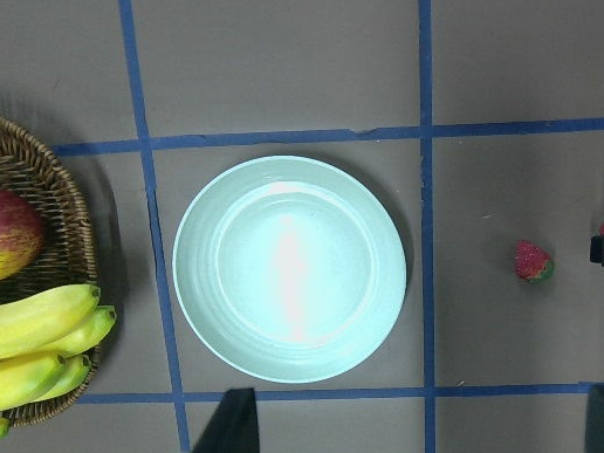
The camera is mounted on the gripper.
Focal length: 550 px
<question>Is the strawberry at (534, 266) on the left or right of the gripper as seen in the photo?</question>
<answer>right</answer>
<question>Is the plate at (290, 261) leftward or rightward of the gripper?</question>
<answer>left</answer>
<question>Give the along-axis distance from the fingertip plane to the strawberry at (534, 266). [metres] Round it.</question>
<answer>0.30 m</answer>
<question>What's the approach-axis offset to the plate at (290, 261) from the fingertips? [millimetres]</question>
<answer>317 mm</answer>
